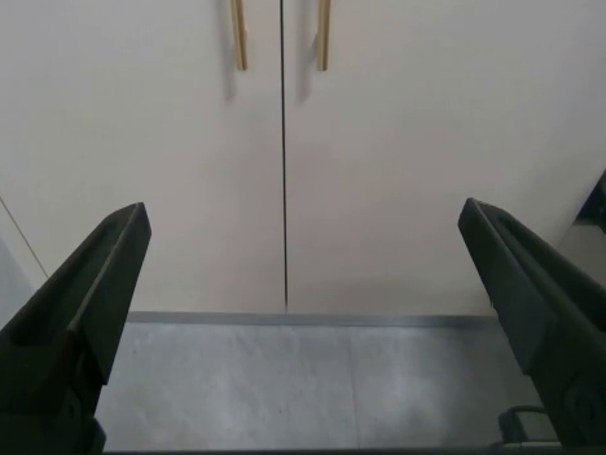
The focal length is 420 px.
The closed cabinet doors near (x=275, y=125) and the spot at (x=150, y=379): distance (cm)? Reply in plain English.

Straight-line distance, the closed cabinet doors near (x=275, y=125) to the spot at (x=150, y=379): 51.3 cm.

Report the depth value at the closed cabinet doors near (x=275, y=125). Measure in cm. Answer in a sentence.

The closed cabinet doors near (x=275, y=125) lie at roughly 47.2 cm from the camera.

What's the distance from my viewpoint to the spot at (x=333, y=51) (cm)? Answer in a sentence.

The spot at (x=333, y=51) appears at a camera distance of 42.0 cm.

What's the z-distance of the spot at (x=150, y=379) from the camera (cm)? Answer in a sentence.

The estimated depth of the spot at (x=150, y=379) from the camera is 72.3 cm.

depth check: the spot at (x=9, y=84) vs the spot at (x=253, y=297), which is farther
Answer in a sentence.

From the camera's viewpoint, the farther of the spot at (x=9, y=84) and the spot at (x=253, y=297) is the spot at (x=253, y=297).

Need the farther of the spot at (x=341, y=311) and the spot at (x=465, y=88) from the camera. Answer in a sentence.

For the spot at (x=341, y=311) versus the spot at (x=465, y=88), the deeper object is the spot at (x=341, y=311).

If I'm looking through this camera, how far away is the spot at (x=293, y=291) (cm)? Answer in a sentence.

The image puts the spot at (x=293, y=291) at a depth of 66.8 cm.

